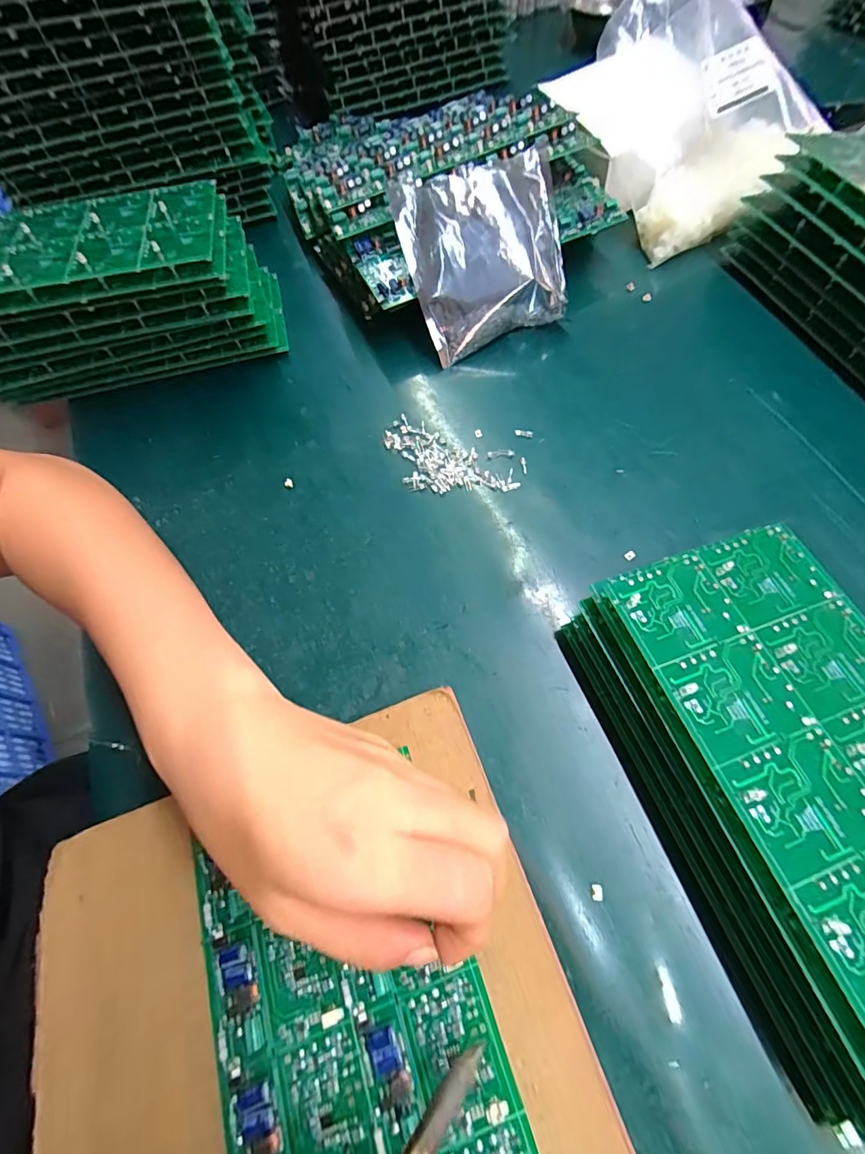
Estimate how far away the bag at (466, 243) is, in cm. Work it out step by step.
Edges: (400, 180), (449, 368)
Physical size ≈ 15.1 cm
Size in pixels = √((449 - 400)² + (368 - 180)²) = 194 px
Focal length ≈ 480 px
Depth = focal length × physical size / size in pixels = 480 × 15.1 / 194 = 37.4 cm
